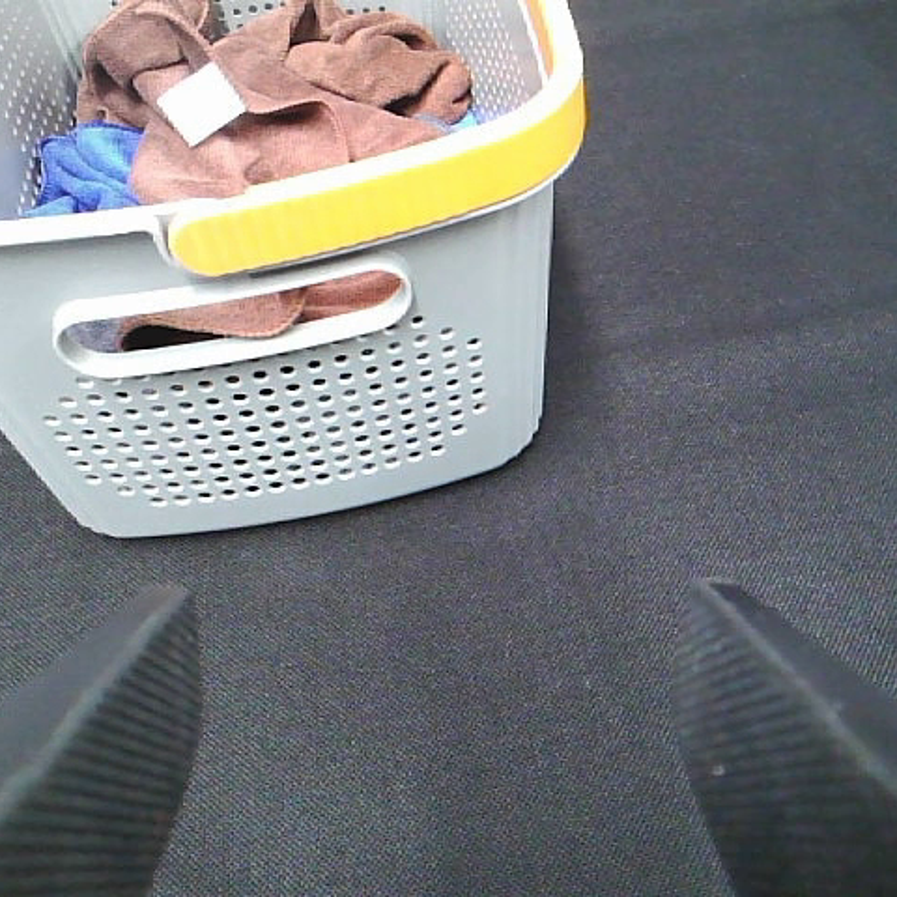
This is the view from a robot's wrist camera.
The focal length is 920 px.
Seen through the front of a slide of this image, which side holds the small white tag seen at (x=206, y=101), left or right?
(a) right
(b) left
b
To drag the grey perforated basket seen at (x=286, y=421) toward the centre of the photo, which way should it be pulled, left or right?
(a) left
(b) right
b
